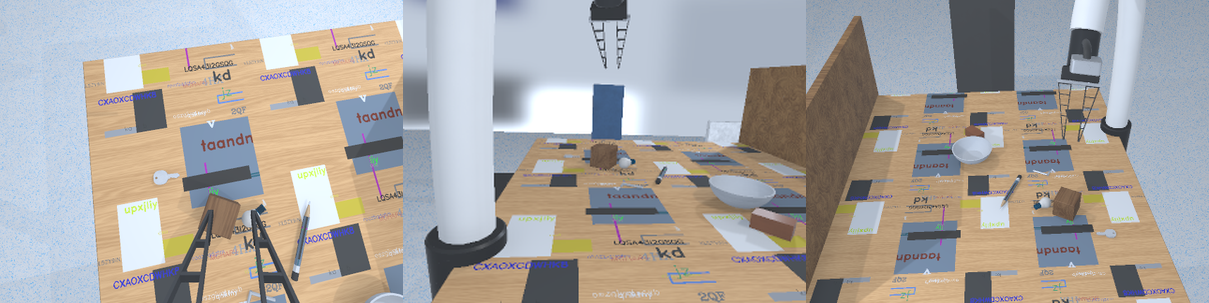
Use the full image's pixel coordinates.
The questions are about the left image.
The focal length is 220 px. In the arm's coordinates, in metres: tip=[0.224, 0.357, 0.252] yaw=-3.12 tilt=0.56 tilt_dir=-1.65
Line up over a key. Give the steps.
Key: at (163, 177)
Spot straight below the gripper: (223, 192)
Error right in the image ≈ -0.102 m
Error up in the image ≈ 0.026 m
Image right, in the arm's axes = (cos(yaw), sin(yaw)) = (cos(-3.12), sin(-3.12)) = (-1.000, -0.022)
Image up, in the arm's axes = (-sin(yaw), cos(yaw)) = (0.022, -1.000)
Move = error right × image right + error up × image up = -0.102 × (-1.000, -0.022) + 0.026 × (0.022, -1.000) = (0.103, -0.024) m
New position = tip + move = (0.224, 0.357) + (0.103, -0.024) = (0.327, 0.333) m
Distance to move = √(0.103² + (-0.024)²) = 0.106 m
Lined up to begin with (within 0.02 m)? 0.106 ≥ 0.02, so no
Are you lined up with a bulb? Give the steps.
Bulb: at (247, 215)
Spot straight below the gripper: (223, 192)
Error right in the image ≈ 0.038 m
Error up in the image ≈ -0.035 m
Image right, in the arm's axes = (cos(yaw), sin(yaw)) = (cos(-3.12), sin(-3.12)) = (-1.000, -0.022)
Image up, in the arm's axes = (-sin(yaw), cos(yaw)) = (0.022, -1.000)
Move = error right × image right + error up × image up = 0.038 × (-1.000, -0.022) + (-0.035) × (0.022, -1.000) = (-0.039, 0.034) m
New position = tip + move = (0.224, 0.357) + (-0.039, 0.034) = (0.185, 0.391) m
Distance to move = √((-0.039)² + 0.034²) = 0.052 m
Lined up (within 0.02 m)? 0.052 ≥ 0.02, so no
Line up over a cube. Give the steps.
Cube: at (222, 215)
Spot straight below the gripper: (223, 192)
Error right in the image ≈ -0.004 m
Error up in the image ≈ -0.029 m
Image right, in the arm's axes = (cos(yaw), sin(yaw)) = (cos(-3.12), sin(-3.12)) = (-1.000, -0.022)
Image up, in the arm's axes = (-sin(yaw), cos(yaw)) = (0.022, -1.000)
Move = error right × image right + error up × image up = -0.004 × (-1.000, -0.022) + (-0.029) × (0.022, -1.000) = (0.003, 0.029) m
New position = tip + move = (0.224, 0.357) + (0.003, 0.029) = (0.227, 0.386) m
Distance to move = √(0.003² + 0.029²) = 0.029 m
Lined up to begin with (within 0.02 m)? 0.029 ≥ 0.02, so no
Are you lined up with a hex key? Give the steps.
Hex key: at (257, 294)
Spot straight below the gripper: (223, 192)
Error right in the image ≈ 0.056 m
Error up in the image ≈ -0.156 m
Image right, in the arm's axes = (cos(yaw), sin(yaw)) = (cos(-3.12), sin(-3.12)) = (-1.000, -0.022)
Image up, in the arm's axes = (-sin(yaw), cos(yaw)) = (0.022, -1.000)
Move = error right × image right + error up × image up = 0.056 × (-1.000, -0.022) + (-0.156) × (0.022, -1.000) = (-0.059, 0.155) m
New position = tip + move = (0.224, 0.357) + (-0.059, 0.155) = (0.165, 0.512) m
Distance to move = √((-0.059)² + 0.155²) = 0.166 m
Lined up (within 0.02 m)? 0.166 ≥ 0.02, so no
